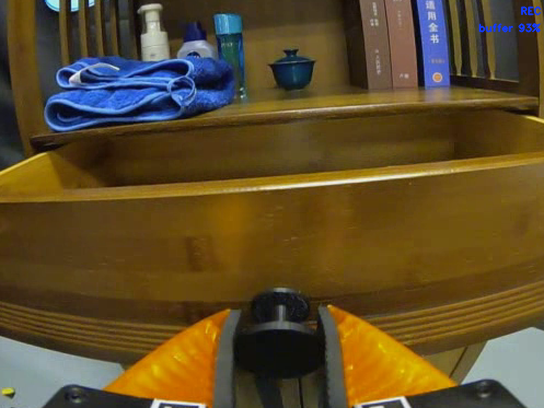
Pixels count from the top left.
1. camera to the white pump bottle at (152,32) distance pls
45.8 cm
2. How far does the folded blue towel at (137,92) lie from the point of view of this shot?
30.5 cm
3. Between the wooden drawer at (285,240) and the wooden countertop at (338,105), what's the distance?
19.7 cm
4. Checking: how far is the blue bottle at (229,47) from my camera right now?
45.9 cm
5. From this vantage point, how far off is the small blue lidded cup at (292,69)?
48.6 cm
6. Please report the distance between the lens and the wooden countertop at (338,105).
30.0 cm
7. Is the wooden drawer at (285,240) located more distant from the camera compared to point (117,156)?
no
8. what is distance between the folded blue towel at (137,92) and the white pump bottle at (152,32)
23.6 cm
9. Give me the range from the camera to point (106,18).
45.6 cm
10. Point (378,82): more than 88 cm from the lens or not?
no
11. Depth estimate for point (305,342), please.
12.5 cm
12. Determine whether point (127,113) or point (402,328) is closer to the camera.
point (402,328)
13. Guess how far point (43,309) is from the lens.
17.2 cm
